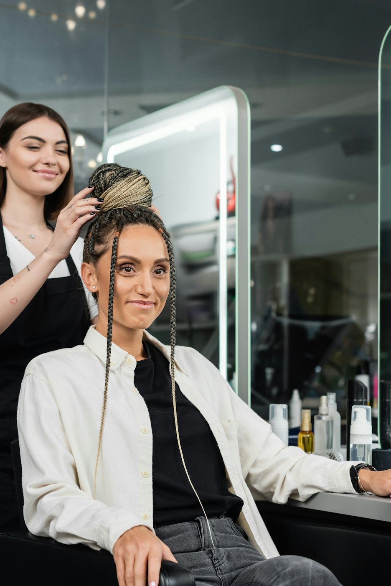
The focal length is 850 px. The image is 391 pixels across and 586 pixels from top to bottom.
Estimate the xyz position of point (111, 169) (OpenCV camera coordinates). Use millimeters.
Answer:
(-181, -265, 1824)

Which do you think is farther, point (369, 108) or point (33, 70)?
point (369, 108)

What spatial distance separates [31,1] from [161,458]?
329 cm

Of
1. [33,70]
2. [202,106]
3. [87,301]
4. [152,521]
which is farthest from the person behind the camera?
[33,70]

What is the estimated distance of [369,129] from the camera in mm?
5536

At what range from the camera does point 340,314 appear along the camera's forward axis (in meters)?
5.34

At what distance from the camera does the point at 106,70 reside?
4.47 m

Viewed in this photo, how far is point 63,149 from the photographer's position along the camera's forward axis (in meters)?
2.05

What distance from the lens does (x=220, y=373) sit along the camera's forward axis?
81.8 inches

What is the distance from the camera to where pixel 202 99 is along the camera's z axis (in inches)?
96.0

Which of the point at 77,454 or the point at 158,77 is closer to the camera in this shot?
the point at 77,454

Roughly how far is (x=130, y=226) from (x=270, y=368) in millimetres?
3380

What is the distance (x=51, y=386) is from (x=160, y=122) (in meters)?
1.31

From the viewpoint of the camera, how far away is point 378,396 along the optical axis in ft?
6.50

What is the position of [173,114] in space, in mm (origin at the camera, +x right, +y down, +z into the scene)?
(-69, -547, 2610)

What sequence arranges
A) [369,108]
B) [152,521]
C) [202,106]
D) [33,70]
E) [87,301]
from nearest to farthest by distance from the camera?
[152,521]
[87,301]
[202,106]
[33,70]
[369,108]

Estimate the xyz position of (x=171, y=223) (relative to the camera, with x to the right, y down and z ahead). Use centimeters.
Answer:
(-9, -25, 302)

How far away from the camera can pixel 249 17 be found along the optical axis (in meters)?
5.00

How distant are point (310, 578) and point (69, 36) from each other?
362 centimetres

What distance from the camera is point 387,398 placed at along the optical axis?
6.40 ft

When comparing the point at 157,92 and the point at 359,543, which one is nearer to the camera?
the point at 359,543

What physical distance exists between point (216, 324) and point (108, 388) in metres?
1.42

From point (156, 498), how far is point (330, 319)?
3.82m
